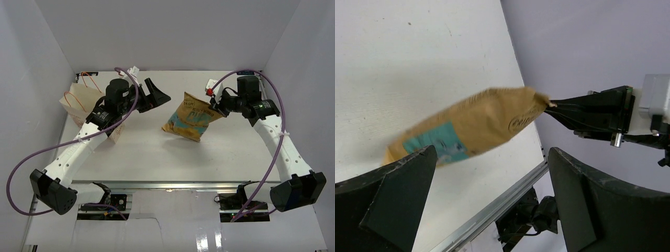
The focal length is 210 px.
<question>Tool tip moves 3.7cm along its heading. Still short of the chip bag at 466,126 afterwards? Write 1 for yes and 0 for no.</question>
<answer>1</answer>
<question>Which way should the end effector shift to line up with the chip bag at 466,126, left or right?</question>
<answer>left</answer>
